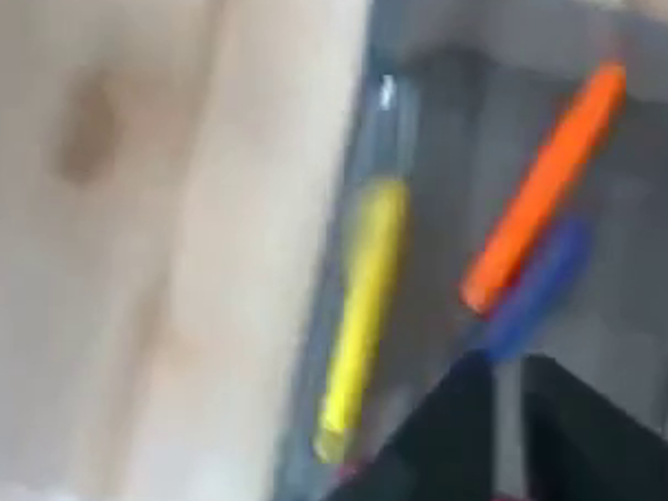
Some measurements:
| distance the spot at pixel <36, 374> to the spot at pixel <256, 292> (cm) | 6.9 |
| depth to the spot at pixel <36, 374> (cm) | 23.1 |
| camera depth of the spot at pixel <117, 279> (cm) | 23.1 |
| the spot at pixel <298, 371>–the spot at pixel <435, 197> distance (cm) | 7.1 |
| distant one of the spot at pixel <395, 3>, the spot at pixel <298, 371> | spot at pixel <298, 371> |
